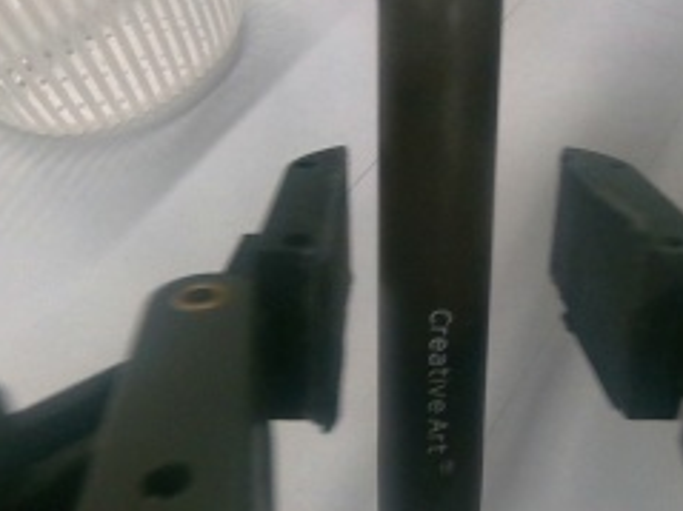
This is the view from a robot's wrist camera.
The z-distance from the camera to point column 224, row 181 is 24.7cm.
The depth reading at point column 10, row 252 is 23.8cm.
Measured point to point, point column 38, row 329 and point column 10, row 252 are 3.6cm apart.
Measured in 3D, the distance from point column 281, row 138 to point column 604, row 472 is 17.2cm.
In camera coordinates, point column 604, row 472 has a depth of 17.9cm.
